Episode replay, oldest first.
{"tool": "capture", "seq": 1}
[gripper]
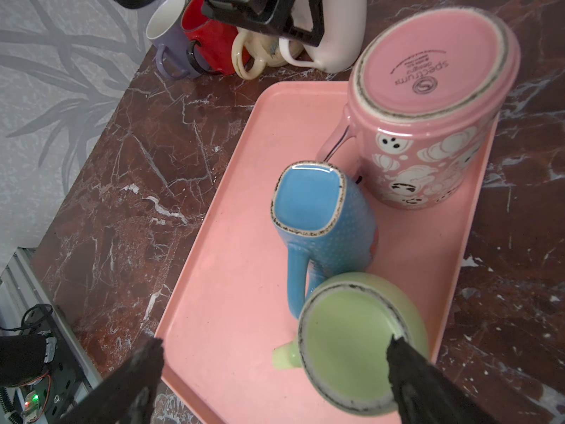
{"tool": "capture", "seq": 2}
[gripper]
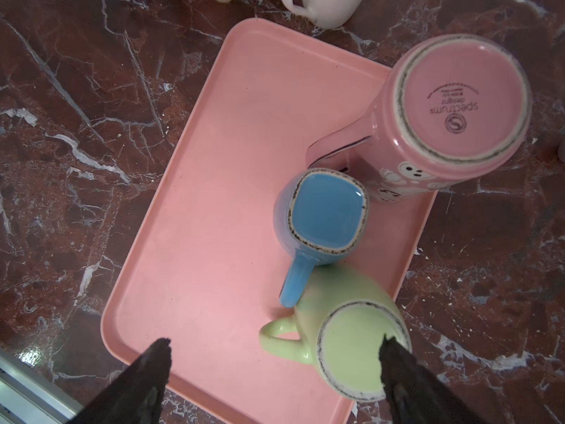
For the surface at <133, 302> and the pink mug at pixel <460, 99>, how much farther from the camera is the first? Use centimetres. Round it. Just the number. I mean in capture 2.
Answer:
11
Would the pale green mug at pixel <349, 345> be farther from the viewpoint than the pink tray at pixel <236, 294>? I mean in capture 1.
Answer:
no
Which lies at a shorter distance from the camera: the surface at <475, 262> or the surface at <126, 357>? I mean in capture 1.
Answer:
surface at <475, 262>
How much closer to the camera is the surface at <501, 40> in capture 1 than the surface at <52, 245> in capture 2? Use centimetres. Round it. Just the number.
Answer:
14
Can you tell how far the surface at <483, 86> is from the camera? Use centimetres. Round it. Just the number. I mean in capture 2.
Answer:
15
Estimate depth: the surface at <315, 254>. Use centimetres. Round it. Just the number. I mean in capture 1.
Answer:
17
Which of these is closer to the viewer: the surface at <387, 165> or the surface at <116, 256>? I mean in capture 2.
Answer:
surface at <387, 165>
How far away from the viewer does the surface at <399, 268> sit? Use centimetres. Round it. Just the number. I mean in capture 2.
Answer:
25
